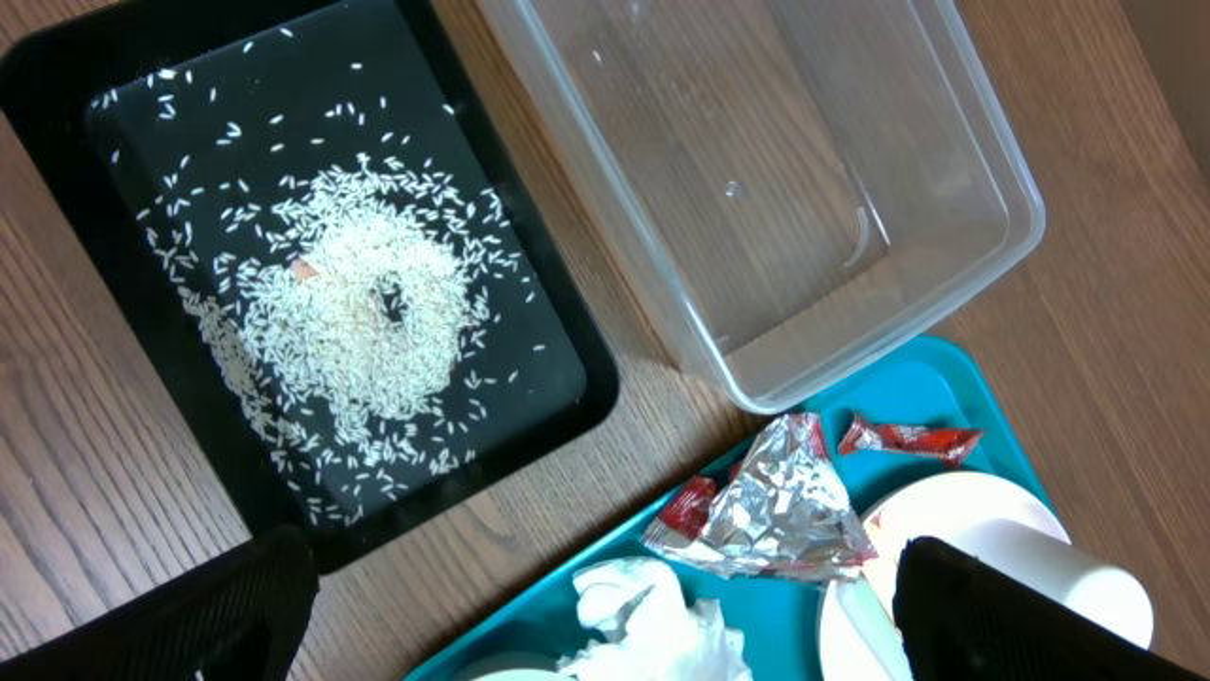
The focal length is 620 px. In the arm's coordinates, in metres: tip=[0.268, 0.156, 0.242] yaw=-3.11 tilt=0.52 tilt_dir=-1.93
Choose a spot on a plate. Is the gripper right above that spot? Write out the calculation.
Plate: at (938, 507)
Spot straight below the gripper: (505, 413)
Gap right in the image ≈ 0.258 m
Gap up in the image ≈ -0.057 m
Image right, in the arm's axes = (cos(yaw), sin(yaw)) = (cos(-3.11), sin(-3.11)) = (-1.000, -0.032)
Image up, in the arm's axes = (-sin(yaw), cos(yaw)) = (0.032, -1.000)
Move = gap right × image right + gap up × image up = 0.258 × (-1.000, -0.032) + (-0.057) × (0.032, -1.000) = (-0.260, 0.049) m
New position = tip + move = (0.268, 0.156) + (-0.260, 0.049) = (0.008, 0.205) m
Distance to move = √((-0.260)² + 0.049²) = 0.265 m
Lined up (within 0.02 m)? 0.265 ≥ 0.02, so no
